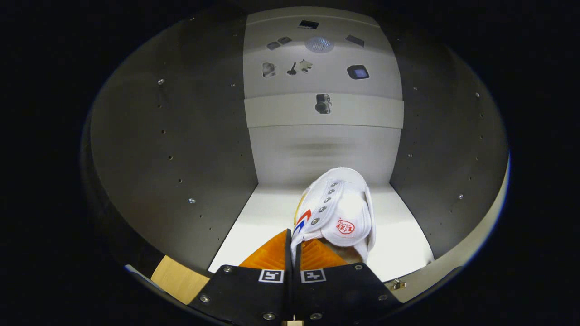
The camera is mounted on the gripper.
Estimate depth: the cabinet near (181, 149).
5.3 in
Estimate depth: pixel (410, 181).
9.1 in
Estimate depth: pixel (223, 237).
8.2 in
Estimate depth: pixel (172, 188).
4.8 in
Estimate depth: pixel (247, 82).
9.9 in
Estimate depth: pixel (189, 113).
5.4 in
